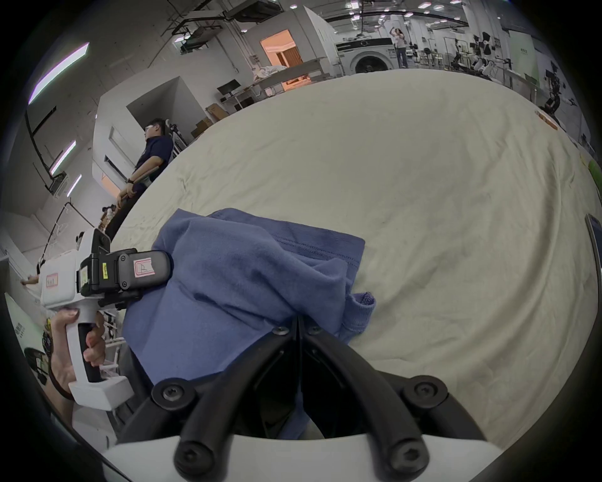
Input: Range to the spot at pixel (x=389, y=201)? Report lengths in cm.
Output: 13.2
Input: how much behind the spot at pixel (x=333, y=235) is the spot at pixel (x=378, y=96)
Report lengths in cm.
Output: 16.0
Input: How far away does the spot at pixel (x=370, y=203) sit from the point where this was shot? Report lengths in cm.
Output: 13.8
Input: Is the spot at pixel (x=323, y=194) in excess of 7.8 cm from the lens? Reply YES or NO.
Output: YES
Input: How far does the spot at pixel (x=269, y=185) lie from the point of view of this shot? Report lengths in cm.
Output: 20.7
